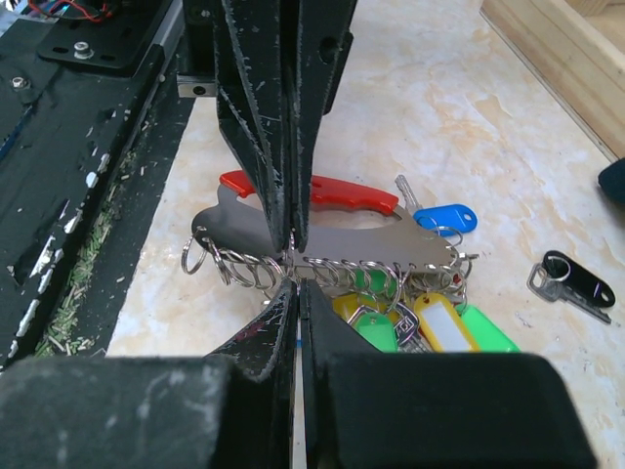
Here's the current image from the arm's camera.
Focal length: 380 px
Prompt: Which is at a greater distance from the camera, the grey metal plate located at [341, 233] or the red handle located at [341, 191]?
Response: the red handle

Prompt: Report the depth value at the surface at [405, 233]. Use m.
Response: 0.216 meters

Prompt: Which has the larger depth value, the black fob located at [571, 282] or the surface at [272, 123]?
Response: the black fob located at [571, 282]

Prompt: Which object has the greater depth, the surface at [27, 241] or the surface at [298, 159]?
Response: the surface at [27, 241]

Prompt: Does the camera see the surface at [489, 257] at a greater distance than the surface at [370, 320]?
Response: yes

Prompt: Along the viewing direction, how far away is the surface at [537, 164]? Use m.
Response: 0.298 meters

